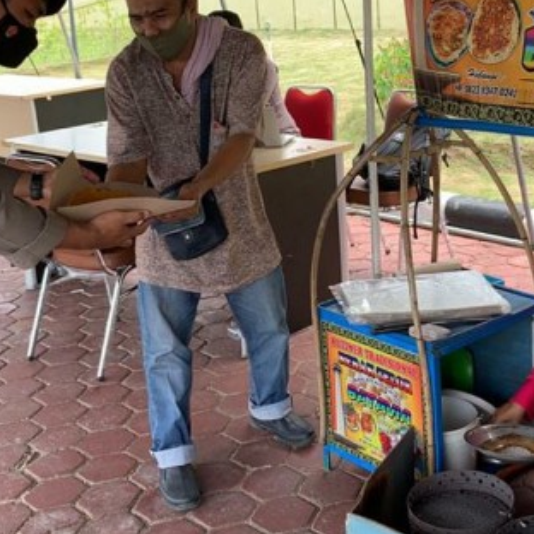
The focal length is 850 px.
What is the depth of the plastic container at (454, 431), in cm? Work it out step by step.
Endpoints: (466, 392), (466, 470)
Real size ≈ 26.4 cm
Size in the image = 470 - 392 = 78 px
Depth = focal length * real size / size in the image = 850 * 26.4 / 78 = 287.7 cm
